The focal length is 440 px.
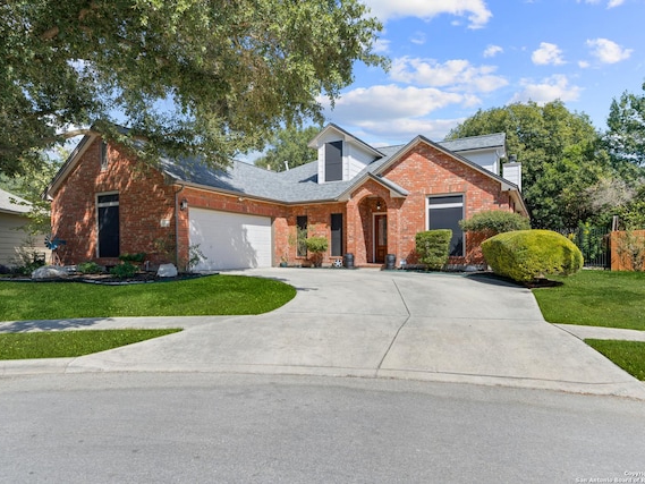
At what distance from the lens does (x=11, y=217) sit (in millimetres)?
21471

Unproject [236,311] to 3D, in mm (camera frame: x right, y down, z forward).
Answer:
(-1850, 1481, 9433)

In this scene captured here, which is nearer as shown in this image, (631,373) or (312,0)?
(631,373)

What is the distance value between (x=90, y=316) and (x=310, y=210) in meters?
13.7

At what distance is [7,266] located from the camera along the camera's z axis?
58.8 ft

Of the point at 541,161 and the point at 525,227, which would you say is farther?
the point at 541,161

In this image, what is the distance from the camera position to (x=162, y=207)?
16437 millimetres

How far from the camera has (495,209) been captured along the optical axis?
60.0 ft

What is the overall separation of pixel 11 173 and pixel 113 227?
155 inches

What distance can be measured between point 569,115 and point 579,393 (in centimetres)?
4039

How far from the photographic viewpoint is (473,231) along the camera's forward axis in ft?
60.4

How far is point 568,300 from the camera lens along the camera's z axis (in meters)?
10.4

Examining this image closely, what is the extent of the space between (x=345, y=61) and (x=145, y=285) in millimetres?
8328

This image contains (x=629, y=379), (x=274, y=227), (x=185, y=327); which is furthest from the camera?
(x=274, y=227)

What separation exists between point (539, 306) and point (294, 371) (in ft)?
21.5

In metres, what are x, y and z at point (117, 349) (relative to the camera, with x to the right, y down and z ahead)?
(-3.11, 1.63, 6.61)

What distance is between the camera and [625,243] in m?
16.4

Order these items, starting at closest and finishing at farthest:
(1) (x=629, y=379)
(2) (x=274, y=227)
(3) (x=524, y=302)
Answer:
(1) (x=629, y=379), (3) (x=524, y=302), (2) (x=274, y=227)

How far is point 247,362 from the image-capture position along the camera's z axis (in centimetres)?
618

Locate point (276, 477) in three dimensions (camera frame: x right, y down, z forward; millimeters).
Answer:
(-326, 1645, 3080)

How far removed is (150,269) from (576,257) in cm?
1405

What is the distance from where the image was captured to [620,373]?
558 cm

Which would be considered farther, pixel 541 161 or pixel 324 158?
pixel 541 161
